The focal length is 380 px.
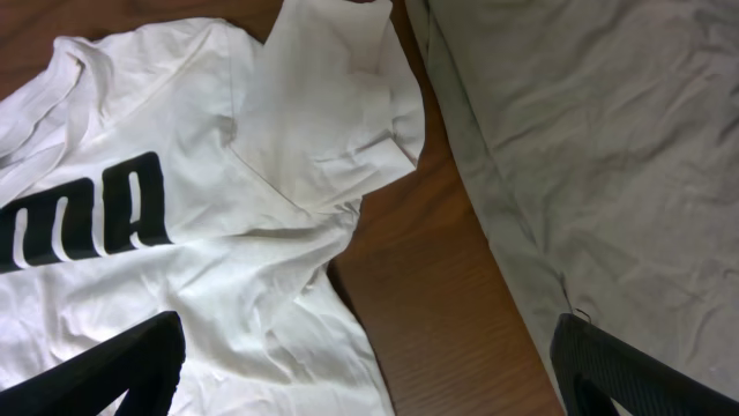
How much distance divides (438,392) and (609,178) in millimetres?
209

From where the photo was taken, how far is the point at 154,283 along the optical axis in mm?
284

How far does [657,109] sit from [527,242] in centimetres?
14.7

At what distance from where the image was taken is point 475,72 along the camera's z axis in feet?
0.94

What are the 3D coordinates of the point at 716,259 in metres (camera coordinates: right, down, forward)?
(0.270, 0.041, 0.286)

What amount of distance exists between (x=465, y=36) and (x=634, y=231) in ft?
0.65

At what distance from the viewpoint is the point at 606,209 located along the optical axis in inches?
11.29

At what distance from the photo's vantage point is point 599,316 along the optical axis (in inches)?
11.06

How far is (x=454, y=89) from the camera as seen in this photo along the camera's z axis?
0.29 metres

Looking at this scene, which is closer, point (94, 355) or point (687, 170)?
point (94, 355)

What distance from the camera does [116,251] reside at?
27.9 centimetres

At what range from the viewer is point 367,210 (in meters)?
0.29

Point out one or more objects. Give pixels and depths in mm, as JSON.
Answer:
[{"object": "flat olive-grey cloth", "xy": [602, 139], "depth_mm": 289}, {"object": "sleeve", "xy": [335, 104], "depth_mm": 293}]

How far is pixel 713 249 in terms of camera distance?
0.941ft

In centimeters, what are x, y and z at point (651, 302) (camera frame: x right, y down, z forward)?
(21.8, 7.3, 28.3)

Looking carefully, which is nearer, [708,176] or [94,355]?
[94,355]

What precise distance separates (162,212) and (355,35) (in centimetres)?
20.1
